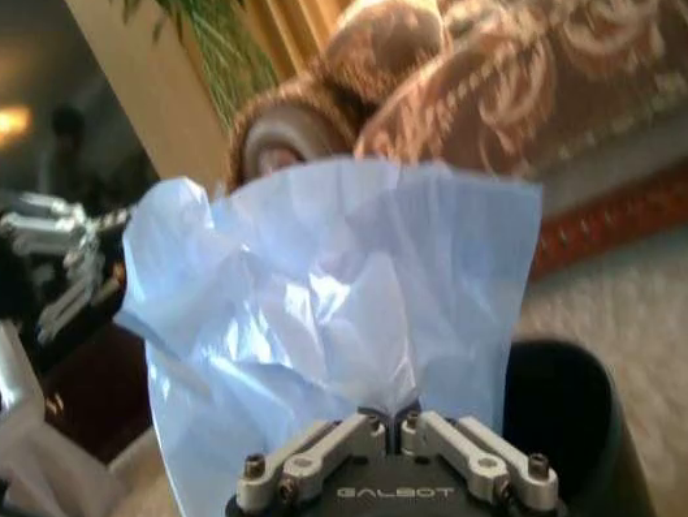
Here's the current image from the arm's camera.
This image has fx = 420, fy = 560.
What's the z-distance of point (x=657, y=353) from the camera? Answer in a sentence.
I'd say 67.4 centimeters.
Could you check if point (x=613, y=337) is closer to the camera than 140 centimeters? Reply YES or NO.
YES
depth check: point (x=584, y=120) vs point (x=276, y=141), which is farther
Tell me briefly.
Probably point (x=276, y=141).
